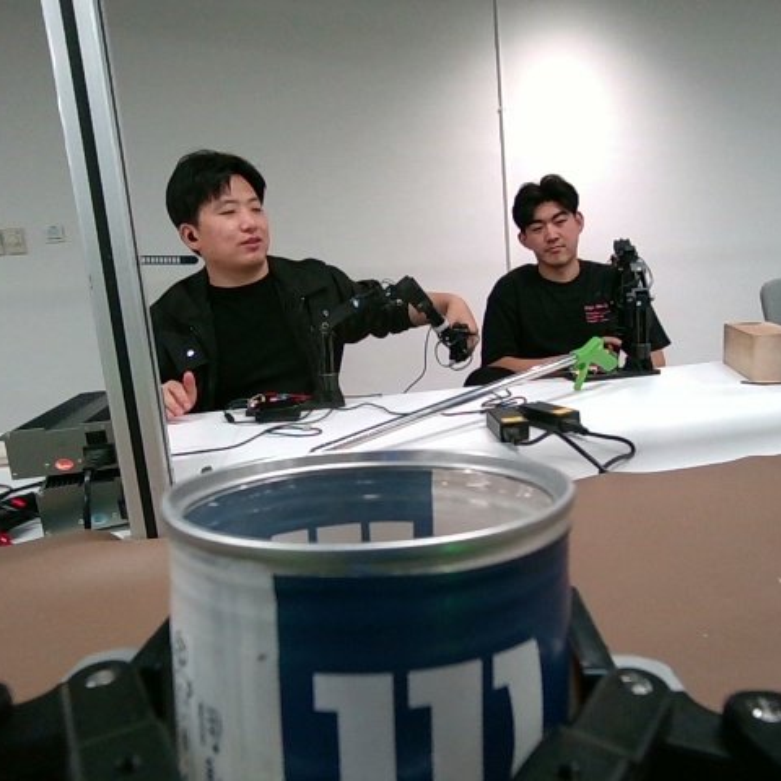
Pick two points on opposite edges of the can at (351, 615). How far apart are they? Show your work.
Real span ≈ 7.1 cm
Opposite edges: (171, 615), (568, 615)
Span in pixels = 568 − 171 = 397 px
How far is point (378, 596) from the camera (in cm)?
9.6
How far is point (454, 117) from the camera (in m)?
3.28
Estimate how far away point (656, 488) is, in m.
0.68
